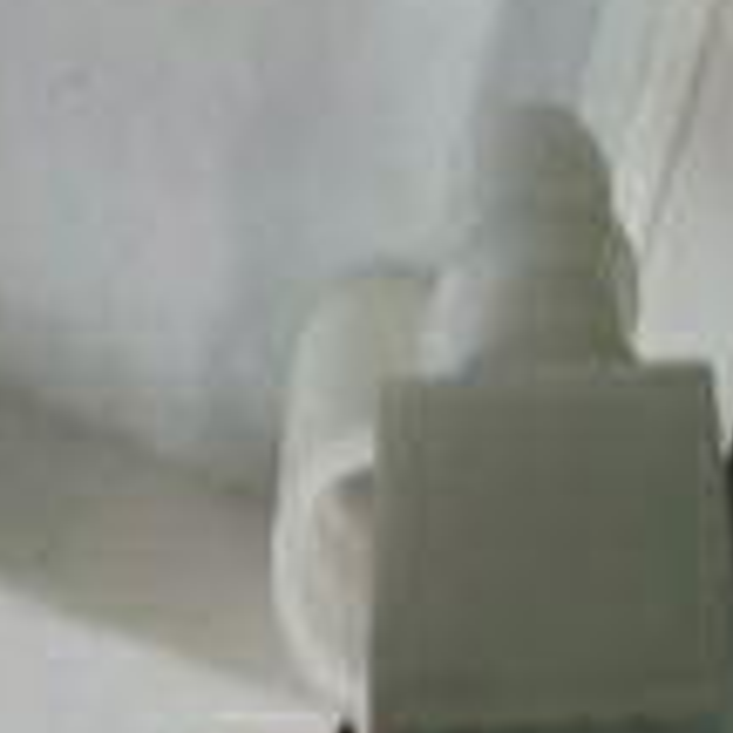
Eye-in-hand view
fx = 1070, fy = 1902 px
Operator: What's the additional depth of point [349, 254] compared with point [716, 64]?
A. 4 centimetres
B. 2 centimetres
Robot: A
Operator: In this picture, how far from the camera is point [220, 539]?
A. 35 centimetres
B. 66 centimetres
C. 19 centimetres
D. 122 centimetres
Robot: C
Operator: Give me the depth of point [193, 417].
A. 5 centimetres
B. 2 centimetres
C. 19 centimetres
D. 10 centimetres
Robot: C
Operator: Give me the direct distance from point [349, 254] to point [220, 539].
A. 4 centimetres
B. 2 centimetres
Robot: A
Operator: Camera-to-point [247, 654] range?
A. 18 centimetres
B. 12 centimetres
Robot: A
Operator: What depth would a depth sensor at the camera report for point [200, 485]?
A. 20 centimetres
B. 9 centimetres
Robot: A
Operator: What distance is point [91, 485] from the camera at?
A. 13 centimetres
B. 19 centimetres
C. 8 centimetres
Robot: B
